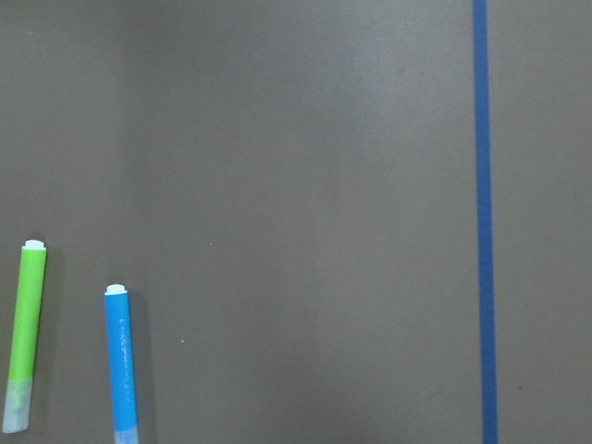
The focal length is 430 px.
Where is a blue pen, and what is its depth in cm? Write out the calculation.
Pixel: (116, 295)
Edge pixels: (109, 365), (132, 363)
Size in pixels = sqrt((132 - 109)^2 + (365 - 363)^2) = 23 px
Actual size ≈ 1.5 cm
Depth = focal length * actual size / size in pixels = 430 * 1.5 / 23 = 28.0 cm
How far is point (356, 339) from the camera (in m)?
0.297
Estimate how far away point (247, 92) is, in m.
0.312
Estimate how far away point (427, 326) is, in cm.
29.5
